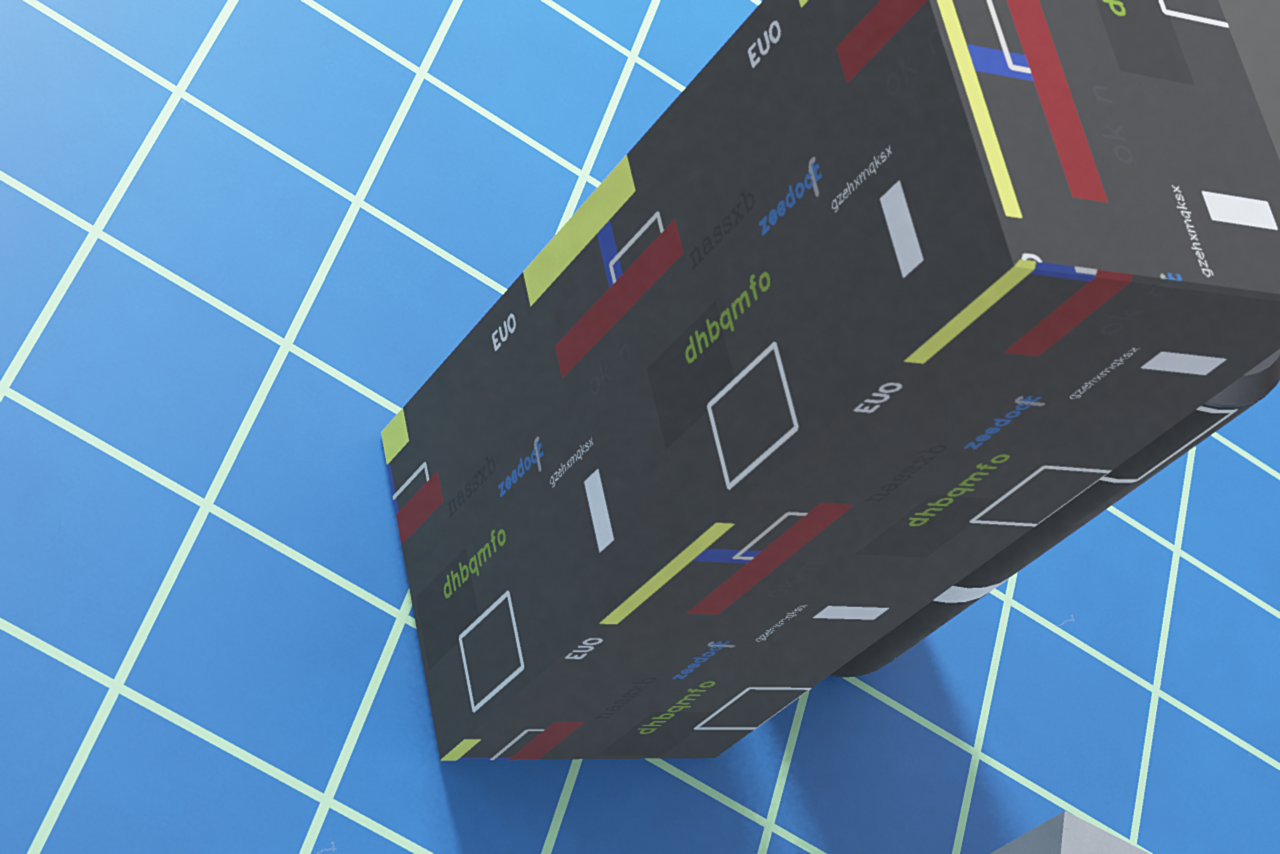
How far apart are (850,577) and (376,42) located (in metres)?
0.201

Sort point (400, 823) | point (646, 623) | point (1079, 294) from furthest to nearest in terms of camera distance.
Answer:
point (400, 823) > point (646, 623) > point (1079, 294)

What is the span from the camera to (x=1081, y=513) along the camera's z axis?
1.584 feet

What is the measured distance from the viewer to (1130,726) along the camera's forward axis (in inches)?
23.04

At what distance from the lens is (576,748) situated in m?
0.492

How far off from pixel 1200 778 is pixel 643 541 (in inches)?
8.79

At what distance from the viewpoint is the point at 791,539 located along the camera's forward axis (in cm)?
41.7

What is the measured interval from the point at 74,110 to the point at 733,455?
19.0 cm

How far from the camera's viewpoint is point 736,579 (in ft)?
1.406

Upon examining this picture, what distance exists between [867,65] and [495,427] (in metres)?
0.126

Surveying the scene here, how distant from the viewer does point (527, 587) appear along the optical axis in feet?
1.497

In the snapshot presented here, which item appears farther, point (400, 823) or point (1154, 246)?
point (400, 823)

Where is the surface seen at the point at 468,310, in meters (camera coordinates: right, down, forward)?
(-0.038, -0.026, 0.543)

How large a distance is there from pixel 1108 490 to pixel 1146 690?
134 mm

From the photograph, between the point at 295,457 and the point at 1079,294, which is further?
the point at 295,457

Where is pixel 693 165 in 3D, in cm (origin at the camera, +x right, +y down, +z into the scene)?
(0.9, -4.5, 41.7)

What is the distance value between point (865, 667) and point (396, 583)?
0.360ft

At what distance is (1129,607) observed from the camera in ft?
1.986

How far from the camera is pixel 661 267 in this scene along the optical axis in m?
0.424

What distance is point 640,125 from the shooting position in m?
0.600

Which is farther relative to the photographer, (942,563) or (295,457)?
(295,457)

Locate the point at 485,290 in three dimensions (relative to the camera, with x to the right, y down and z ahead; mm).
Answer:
(-35, -31, 548)

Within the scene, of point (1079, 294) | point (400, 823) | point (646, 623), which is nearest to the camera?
point (1079, 294)
